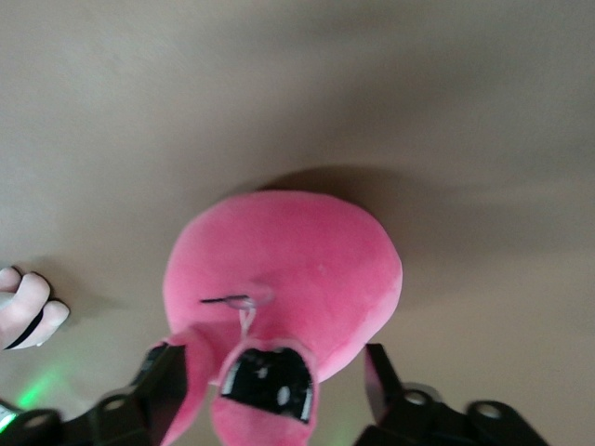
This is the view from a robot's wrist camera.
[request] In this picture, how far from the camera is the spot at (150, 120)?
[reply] 0.309m
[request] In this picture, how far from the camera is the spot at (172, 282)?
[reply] 0.234m
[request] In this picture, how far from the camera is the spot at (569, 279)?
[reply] 0.275m
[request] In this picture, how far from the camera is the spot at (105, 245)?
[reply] 0.432m
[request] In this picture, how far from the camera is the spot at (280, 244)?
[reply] 0.221m
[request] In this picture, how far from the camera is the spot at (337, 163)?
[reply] 0.280m
